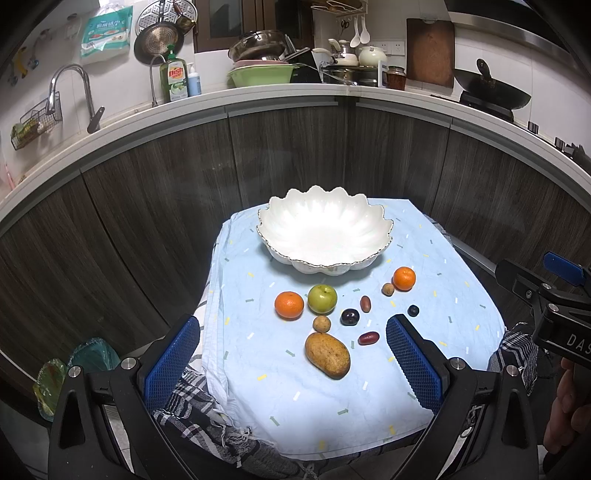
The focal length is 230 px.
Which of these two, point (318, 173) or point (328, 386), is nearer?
point (328, 386)

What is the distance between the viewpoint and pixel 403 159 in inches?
23.94

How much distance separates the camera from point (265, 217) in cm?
48.1

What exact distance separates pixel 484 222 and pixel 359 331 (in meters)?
0.483

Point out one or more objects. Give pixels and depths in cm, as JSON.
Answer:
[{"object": "green apple", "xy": [322, 298], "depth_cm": 34.1}, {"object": "yellow-brown mango", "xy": [328, 355], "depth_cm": 27.5}, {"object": "pale blue patterned cloth", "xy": [332, 399], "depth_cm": 25.0}, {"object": "dark plum", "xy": [349, 316], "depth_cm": 33.3}, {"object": "white scalloped ceramic bowl", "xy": [325, 231], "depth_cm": 52.6}]

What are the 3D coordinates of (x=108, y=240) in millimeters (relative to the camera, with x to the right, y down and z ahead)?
(-481, -26, 446)

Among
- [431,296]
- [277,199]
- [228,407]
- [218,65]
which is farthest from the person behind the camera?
[218,65]

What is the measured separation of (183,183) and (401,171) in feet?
2.099

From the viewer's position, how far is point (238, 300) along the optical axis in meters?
0.385

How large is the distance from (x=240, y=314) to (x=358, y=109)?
72.4 cm

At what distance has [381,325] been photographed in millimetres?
336

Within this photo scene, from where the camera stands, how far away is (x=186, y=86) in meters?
0.675

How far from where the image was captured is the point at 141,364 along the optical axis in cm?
6.5

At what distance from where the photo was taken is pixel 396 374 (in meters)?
0.266

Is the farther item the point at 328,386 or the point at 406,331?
the point at 328,386

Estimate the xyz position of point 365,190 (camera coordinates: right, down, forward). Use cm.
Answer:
(27.0, -22.6, 80.0)

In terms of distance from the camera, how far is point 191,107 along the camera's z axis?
15.89 inches

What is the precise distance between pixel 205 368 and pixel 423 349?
11.69 inches
